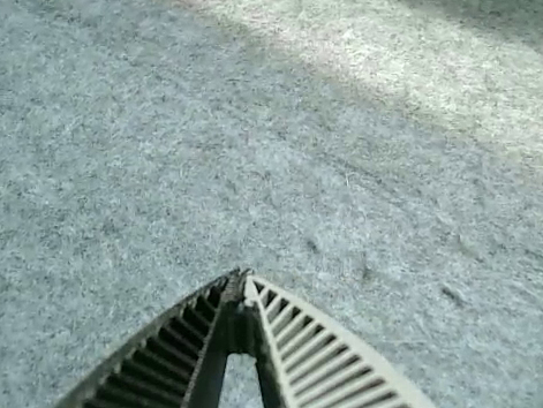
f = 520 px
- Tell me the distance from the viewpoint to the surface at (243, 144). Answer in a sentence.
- I'd say 24.3 centimetres.
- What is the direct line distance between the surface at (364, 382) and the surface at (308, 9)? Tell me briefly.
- approx 25.1 centimetres
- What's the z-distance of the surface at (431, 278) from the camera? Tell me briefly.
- About 20.0 centimetres.
